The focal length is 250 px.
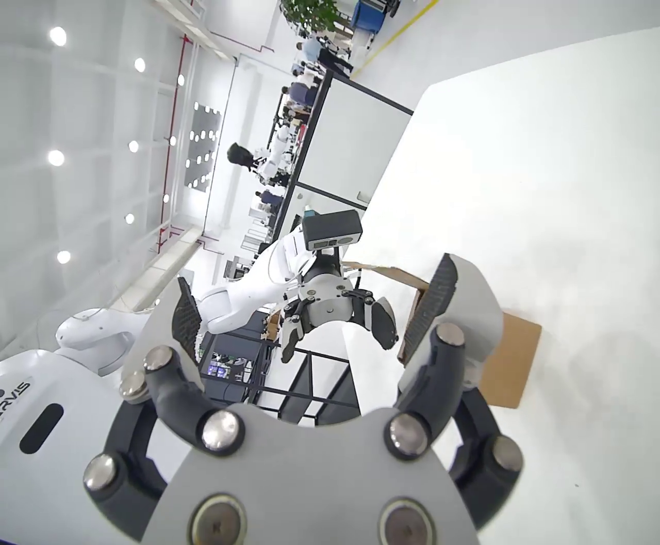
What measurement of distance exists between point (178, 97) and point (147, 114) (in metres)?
1.099

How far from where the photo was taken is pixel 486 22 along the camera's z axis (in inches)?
55.27

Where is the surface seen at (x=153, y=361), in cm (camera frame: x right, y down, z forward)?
(-5.1, 3.0, 7.2)

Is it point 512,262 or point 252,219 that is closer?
point 512,262

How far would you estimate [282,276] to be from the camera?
0.434 m

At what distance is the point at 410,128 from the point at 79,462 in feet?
2.764

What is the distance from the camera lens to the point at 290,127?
6.337 ft

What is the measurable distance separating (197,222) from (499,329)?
729.3cm

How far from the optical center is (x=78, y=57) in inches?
125.64

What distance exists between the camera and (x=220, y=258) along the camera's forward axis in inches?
258.19

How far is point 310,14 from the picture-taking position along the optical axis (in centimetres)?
354.5

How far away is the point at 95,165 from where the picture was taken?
4.026m

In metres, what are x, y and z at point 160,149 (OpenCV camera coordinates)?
(-3.764, -2.526, 5.583)

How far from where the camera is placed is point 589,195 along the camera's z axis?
0.201 meters

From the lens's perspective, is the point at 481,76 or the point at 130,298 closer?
the point at 481,76

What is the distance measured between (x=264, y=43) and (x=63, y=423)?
23.028 ft

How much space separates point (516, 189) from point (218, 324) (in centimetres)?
52.2

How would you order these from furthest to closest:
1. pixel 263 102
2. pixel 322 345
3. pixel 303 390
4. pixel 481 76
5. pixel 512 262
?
pixel 263 102, pixel 322 345, pixel 303 390, pixel 481 76, pixel 512 262

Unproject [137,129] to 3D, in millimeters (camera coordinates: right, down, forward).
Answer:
(-3713, -2590, 4764)

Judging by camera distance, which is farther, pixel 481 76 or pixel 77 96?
pixel 77 96

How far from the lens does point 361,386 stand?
0.465m

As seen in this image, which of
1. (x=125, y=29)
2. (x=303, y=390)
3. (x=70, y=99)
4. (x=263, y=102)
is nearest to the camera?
(x=303, y=390)

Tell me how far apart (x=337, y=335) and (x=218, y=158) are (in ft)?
18.258
